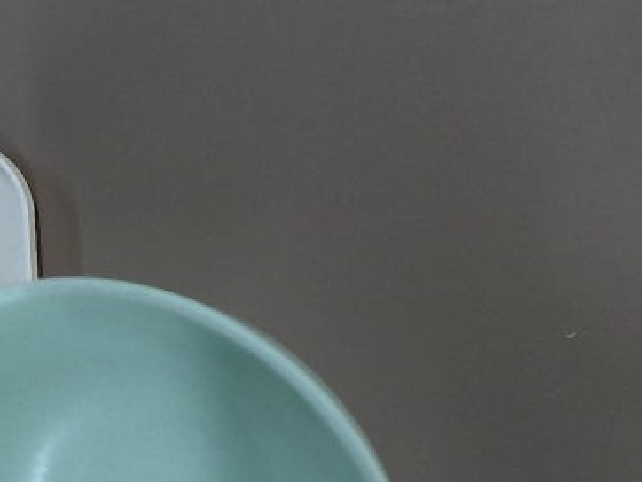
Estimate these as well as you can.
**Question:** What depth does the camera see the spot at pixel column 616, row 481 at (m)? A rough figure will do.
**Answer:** 0.33 m

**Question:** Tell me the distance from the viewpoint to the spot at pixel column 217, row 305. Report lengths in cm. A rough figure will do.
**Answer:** 36 cm

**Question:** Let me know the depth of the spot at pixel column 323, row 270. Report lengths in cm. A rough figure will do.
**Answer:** 35 cm

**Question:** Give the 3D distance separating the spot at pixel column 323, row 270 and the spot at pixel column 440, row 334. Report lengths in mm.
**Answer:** 56 mm

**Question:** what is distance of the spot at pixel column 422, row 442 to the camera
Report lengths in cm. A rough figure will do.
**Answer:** 35 cm

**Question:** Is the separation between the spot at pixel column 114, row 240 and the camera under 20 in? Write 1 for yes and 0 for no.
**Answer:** 1

